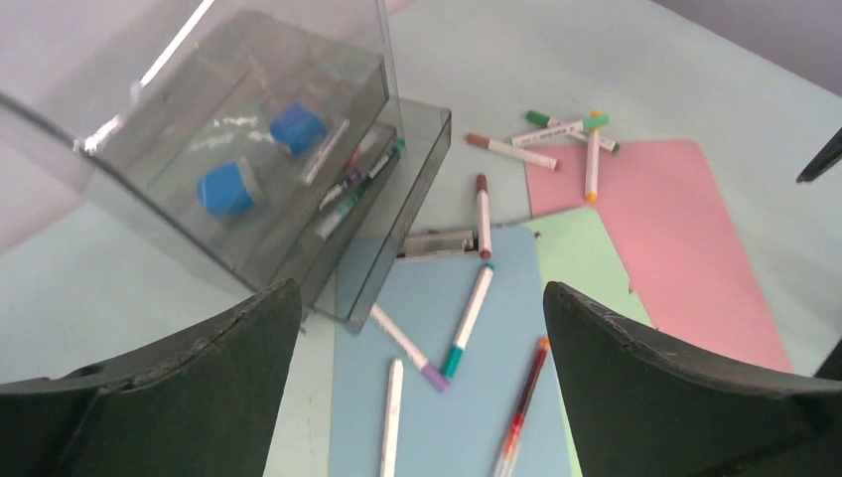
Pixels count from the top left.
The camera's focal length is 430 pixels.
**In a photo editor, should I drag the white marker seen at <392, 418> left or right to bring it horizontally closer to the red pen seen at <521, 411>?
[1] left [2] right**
2

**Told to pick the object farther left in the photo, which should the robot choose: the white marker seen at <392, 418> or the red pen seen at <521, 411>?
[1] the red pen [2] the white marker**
2

